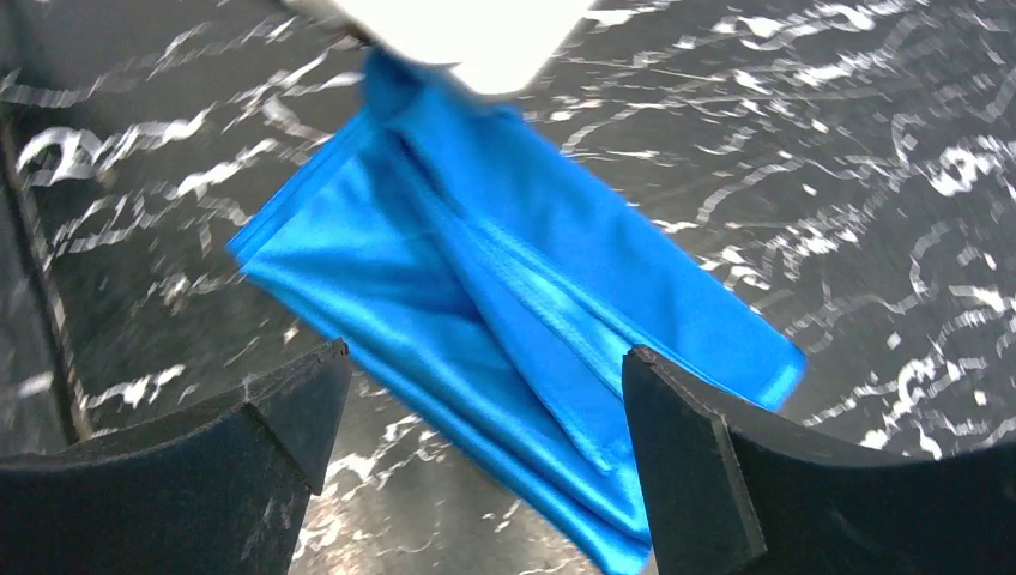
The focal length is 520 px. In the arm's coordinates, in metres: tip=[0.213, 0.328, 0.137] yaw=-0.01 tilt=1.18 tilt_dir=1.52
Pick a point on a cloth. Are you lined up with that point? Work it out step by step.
Cloth: pixel (442, 242)
Spot straight below the gripper: (468, 396)
Offset right in the image ≈ -0.014 m
Offset up in the image ≈ 0.078 m
Image right, in the arm's axes = (cos(yaw), sin(yaw)) = (cos(-0.01), sin(-0.01)) = (1.000, -0.010)
Image up, in the arm's axes = (-sin(yaw), cos(yaw)) = (0.010, 1.000)
Move = offset right × image right + offset up × image up = -0.014 × (1.000, -0.010) + 0.078 × (0.010, 1.000) = (-0.013, 0.078) m
Target = tip + move = (0.213, 0.328) + (-0.013, 0.078) = (0.200, 0.406) m
Length of the move = √((-0.013)² + 0.078²) = 0.079 m
Lined up (within 0.02 m)? 0.079 ≥ 0.02, so no
